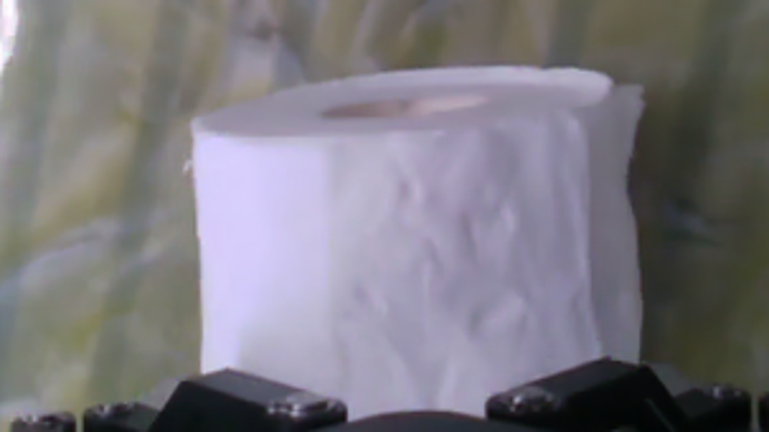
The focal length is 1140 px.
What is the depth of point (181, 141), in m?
0.354
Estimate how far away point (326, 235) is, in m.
0.241
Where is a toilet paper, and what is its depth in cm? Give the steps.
Pixel: (420, 235)
Endpoints: (202, 251), (635, 234)
Apparent span = sqrt((635 - 202)**2 + (251 - 234)**2) = 433 px
Real span ~ 9.9 cm
Depth = focal length * real span / apparent span = 1140 * 9.9 / 433 = 26.1 cm
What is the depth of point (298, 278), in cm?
24.4
